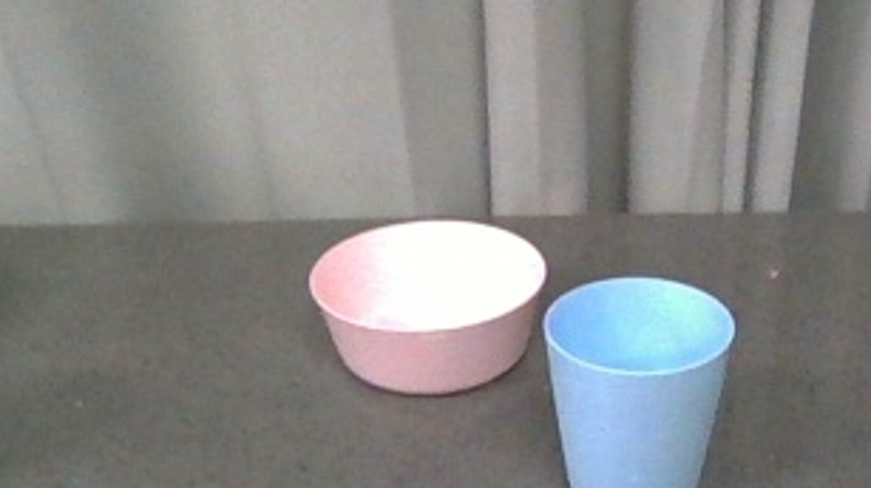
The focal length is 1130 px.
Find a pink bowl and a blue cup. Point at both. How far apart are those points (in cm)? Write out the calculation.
Pink bowl: pixel (424, 299), depth ≈ 62.5 cm
Blue cup: pixel (636, 347), depth ≈ 49.4 cm
Difference in the image plane ≈ 11.4 cm
Depth difference = 62.5 − 49.4 = 13.1 cm
Total distance = √(difference in the image plane² + depth difference²) = √(11.4² + 13.1²) = 17.4 cm
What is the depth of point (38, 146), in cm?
70.4
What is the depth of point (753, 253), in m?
0.687
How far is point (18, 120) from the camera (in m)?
0.694
